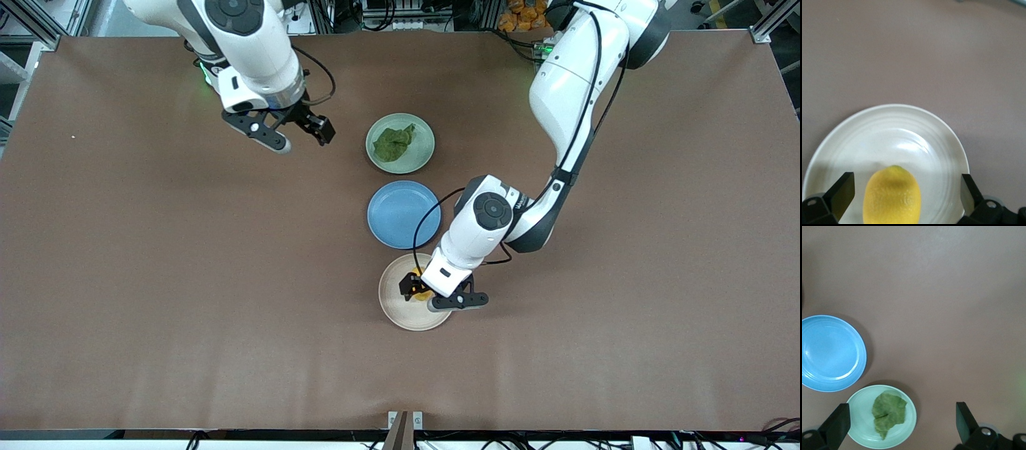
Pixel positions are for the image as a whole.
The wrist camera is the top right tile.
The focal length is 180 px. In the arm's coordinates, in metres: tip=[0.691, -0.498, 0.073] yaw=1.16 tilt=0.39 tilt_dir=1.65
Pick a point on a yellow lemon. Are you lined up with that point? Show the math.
Yellow lemon: at (892, 196)
Going straight down, the gripper lands at: (902, 176)
Error right in the picture ≈ -0.012 m
Error up in the picture ≈ -0.015 m
Picture right, in the arm's axes = (cos(yaw), sin(yaw)) = (cos(1.16), sin(1.16)) = (0.399, 0.917)
Picture up, in the arm's axes = (-sin(yaw), cos(yaw)) = (-0.917, 0.399)
Move = error right × picture right + error up × picture up = -0.012 × (0.399, 0.917) + (-0.015) × (-0.917, 0.399) = (0.009, -0.017) m
Target = tip + move = (0.691, -0.498) + (0.009, -0.017) = (0.700, -0.515) m
Distance to move = √(0.009² + (-0.017)²) = 0.019 m
Lined up (within 0.02 m)? 0.019 < 0.02, so yes
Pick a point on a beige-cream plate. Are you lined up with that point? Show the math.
Beige-cream plate: at (908, 131)
Going straight down, the gripper lands at: (902, 176)
Error right in the picture ≈ 0.020 m
Error up in the picture ≈ 0.046 m
Picture right, in the arm's axes = (cos(yaw), sin(yaw)) = (cos(1.16), sin(1.16)) = (0.399, 0.917)
Picture up, in the arm's axes = (-sin(yaw), cos(yaw)) = (-0.917, 0.399)
Move = error right × picture right + error up × picture up = 0.020 × (0.399, 0.917) + 0.046 × (-0.917, 0.399) = (-0.034, 0.037) m
Target = tip + move = (0.691, -0.498) + (-0.034, 0.037) = (0.657, -0.461) m
Distance to move = √((-0.034)² + 0.037²) = 0.050 m
Lined up (within 0.02 m)? 0.050 ≥ 0.02, so no
